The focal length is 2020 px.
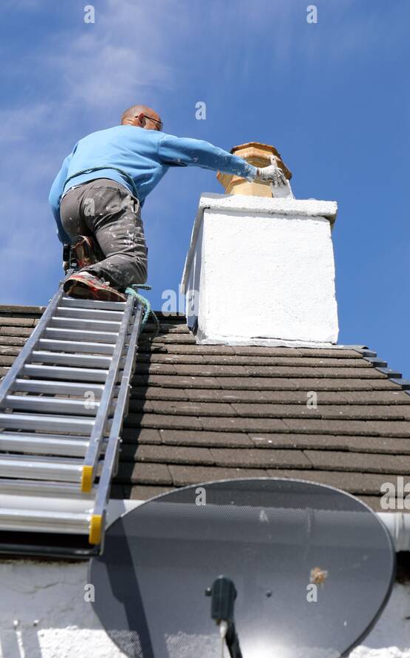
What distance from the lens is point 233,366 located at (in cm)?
1076

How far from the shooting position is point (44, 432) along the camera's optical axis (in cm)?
844

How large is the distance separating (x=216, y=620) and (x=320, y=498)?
94cm

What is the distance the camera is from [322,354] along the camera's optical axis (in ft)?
37.9

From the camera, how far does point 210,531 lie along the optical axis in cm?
702

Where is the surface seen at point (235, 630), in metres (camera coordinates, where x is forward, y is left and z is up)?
(6.27, -0.09, -0.94)

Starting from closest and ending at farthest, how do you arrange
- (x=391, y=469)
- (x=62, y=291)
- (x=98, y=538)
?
(x=98, y=538) → (x=391, y=469) → (x=62, y=291)

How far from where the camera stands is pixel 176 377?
403 inches

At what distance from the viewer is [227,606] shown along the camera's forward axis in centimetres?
614

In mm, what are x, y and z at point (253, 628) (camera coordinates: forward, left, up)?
(6464, -154, -958)

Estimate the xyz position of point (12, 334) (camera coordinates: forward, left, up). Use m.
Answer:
(11.62, 1.11, -0.03)

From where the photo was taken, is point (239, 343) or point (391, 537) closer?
point (391, 537)

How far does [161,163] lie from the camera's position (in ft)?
42.5

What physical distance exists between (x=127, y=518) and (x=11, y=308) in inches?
219

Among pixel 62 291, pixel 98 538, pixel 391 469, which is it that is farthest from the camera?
pixel 62 291

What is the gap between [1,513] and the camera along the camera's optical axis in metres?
6.20

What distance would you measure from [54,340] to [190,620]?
3228 mm

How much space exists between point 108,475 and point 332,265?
5649 millimetres

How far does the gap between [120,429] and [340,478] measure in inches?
35.1

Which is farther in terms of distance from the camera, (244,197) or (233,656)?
(244,197)

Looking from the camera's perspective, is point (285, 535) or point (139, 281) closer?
point (285, 535)

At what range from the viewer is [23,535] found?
7.29 metres

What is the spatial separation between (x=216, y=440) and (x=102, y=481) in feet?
6.27
